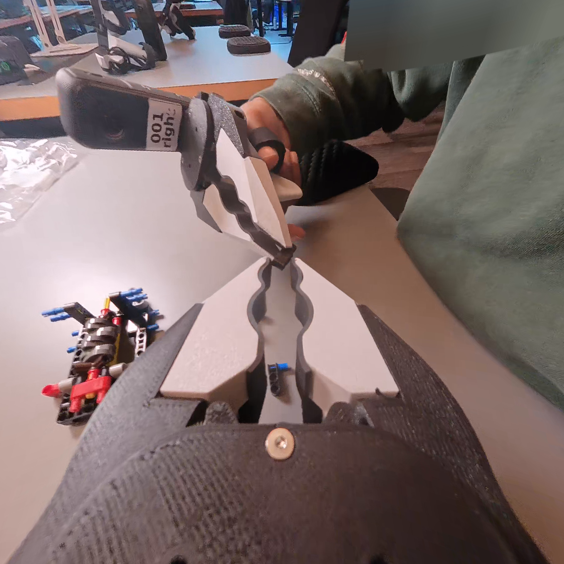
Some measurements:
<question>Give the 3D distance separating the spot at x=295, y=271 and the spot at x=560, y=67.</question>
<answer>~8.2 in</answer>
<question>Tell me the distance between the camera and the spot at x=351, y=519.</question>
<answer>~1.6 in</answer>
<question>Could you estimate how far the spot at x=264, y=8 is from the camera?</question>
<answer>~156.9 in</answer>
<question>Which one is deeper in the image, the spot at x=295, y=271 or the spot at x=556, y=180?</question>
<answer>The spot at x=556, y=180</answer>
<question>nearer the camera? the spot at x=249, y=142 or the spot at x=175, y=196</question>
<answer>The spot at x=249, y=142</answer>
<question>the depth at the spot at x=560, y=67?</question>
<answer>~5.7 in</answer>
